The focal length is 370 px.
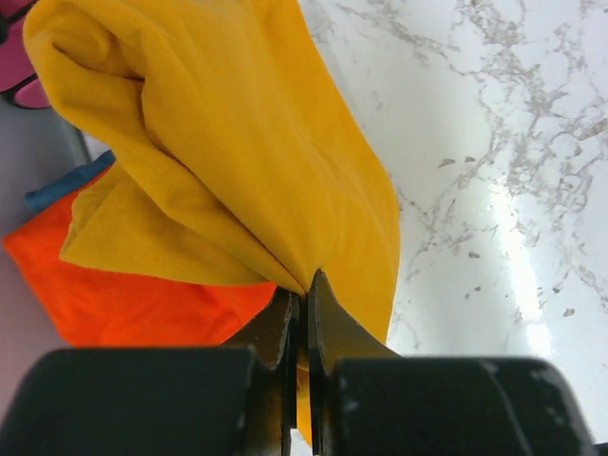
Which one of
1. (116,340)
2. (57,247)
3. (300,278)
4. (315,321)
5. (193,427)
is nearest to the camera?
(193,427)

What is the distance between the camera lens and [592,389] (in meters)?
0.357

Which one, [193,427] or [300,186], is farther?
[300,186]

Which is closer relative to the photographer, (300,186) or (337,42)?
(300,186)

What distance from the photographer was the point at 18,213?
34.6cm

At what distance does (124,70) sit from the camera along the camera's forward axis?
0.424 feet

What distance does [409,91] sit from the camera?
13.37 inches

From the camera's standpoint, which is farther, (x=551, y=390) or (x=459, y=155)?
(x=459, y=155)

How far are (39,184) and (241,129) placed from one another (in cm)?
35.0

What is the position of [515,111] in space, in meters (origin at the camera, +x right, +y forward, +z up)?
(0.184, 0.329, 0.105)

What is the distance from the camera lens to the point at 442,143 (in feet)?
1.124

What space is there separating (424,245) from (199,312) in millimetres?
223

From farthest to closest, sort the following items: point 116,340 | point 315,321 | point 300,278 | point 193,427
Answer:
1. point 116,340
2. point 300,278
3. point 315,321
4. point 193,427

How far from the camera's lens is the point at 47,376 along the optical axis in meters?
0.032

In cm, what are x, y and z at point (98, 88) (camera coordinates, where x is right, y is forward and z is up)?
(-7.1, 12.4, 4.7)

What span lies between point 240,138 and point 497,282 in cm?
31.4

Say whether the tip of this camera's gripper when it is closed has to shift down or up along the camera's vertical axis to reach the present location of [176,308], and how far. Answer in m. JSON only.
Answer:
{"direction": "down", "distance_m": 0.056}

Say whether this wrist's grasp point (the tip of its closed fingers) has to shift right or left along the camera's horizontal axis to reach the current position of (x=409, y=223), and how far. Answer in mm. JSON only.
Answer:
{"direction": "right", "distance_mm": 98}

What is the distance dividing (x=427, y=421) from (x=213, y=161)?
0.111 meters

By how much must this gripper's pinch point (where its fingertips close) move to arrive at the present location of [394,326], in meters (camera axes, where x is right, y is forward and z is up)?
(0.088, 0.226, -0.079)

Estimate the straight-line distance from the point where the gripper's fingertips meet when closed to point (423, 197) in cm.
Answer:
23.6

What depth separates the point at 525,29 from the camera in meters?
0.319

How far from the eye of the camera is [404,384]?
0.105 ft

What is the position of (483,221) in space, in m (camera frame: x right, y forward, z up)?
(0.163, 0.348, 0.007)

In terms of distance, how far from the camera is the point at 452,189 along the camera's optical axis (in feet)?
1.140

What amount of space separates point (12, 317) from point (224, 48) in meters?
0.326
